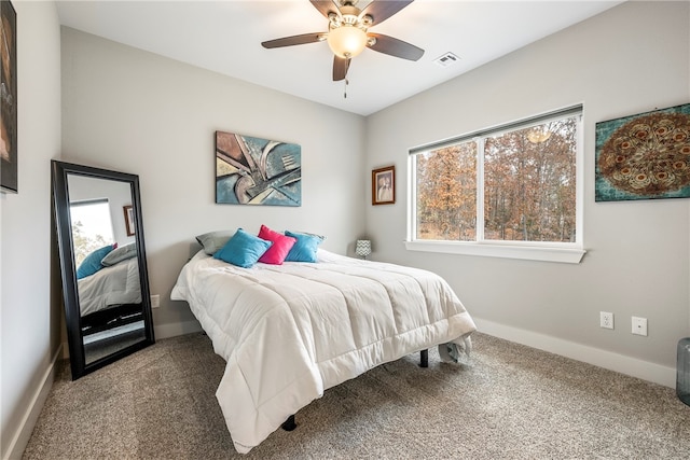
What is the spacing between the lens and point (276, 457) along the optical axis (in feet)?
4.29

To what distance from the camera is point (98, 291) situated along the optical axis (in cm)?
217

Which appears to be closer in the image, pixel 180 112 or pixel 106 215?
pixel 106 215

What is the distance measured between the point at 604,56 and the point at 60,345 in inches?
178

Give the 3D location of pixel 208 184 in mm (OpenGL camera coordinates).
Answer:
(-1351, 448, -2971)

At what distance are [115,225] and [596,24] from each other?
3886 millimetres

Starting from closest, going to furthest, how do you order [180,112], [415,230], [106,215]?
[106,215] → [180,112] → [415,230]

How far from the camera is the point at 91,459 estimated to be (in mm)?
1287

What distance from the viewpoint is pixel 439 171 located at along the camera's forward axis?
3.41 metres

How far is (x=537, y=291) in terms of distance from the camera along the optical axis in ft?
8.22

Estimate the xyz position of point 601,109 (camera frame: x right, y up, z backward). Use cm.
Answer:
(183, 86, -215)

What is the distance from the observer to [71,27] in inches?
92.2

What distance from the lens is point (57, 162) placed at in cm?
202

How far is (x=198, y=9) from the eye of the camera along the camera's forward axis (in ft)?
6.96

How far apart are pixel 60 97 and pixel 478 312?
3.98 meters

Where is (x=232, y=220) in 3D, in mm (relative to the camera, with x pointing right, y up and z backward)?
(-1167, 101, -3107)

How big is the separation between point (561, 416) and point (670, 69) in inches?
86.9

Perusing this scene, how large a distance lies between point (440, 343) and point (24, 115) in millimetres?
2595

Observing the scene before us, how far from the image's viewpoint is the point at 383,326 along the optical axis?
1.69 metres

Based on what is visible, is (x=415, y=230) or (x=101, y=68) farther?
(x=415, y=230)

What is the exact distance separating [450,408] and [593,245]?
1618 mm

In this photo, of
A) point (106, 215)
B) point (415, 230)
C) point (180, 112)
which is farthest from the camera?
point (415, 230)
